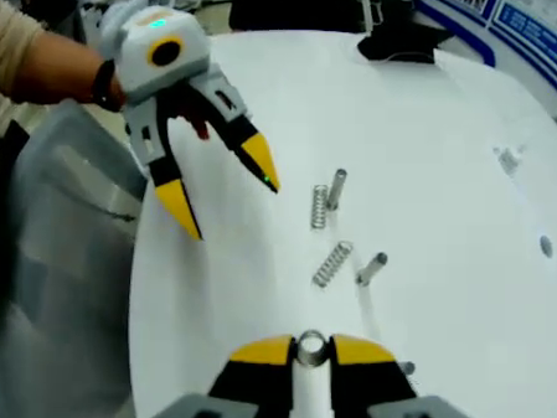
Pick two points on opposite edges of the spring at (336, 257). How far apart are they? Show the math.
Actual size ≈ 5.4 cm
Endpoints: (317, 284), (348, 242)
Size in pixels = √((348 - 317)² + (284 - 242)²) = 52 px
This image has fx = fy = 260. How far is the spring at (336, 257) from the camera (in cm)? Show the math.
Depth = focal length · actual size / size in pixels = 260 · 5.4 / 52 = 27.0 cm
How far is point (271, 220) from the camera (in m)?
0.282
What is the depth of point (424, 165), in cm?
35.5
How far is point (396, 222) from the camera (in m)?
0.298
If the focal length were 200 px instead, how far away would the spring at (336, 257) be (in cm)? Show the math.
Depth = focal length · actual size / size in pixels = 200 · 5.4 / 52 = 20.8 cm
